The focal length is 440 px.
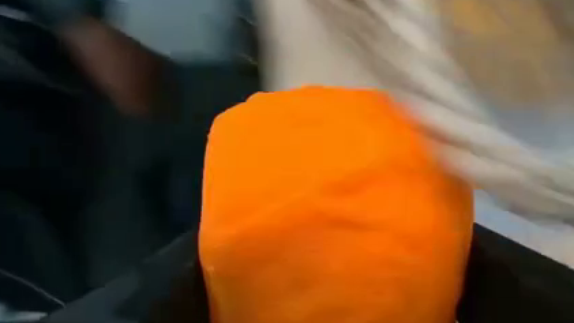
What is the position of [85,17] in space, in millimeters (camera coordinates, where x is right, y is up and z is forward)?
(-293, 210, 643)

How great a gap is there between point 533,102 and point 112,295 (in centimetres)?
30.9

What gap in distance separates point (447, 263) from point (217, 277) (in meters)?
0.043

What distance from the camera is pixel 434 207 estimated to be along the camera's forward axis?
0.270ft

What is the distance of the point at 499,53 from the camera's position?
298 millimetres

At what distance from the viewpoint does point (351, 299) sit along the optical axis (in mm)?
81

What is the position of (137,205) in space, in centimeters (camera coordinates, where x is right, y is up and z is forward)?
(-24.3, -7.1, 72.4)

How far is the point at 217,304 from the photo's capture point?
3.22 inches

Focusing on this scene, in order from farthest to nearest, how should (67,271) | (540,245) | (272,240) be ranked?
1. (67,271)
2. (540,245)
3. (272,240)

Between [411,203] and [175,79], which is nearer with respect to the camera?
[411,203]

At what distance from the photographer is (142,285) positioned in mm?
69

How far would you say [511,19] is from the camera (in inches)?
11.47

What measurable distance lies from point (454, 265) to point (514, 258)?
0.011m

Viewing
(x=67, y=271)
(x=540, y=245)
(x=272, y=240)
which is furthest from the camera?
(x=67, y=271)

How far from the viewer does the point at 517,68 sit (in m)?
0.296

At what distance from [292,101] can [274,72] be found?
13.40 inches

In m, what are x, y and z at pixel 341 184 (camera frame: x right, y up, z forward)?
(0.010, -0.004, 0.081)

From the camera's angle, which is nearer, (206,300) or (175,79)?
(206,300)

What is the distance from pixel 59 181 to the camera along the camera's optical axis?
0.670 m

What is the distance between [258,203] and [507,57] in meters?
0.279

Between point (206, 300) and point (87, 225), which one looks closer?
point (206, 300)

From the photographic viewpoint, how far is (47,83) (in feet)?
2.161
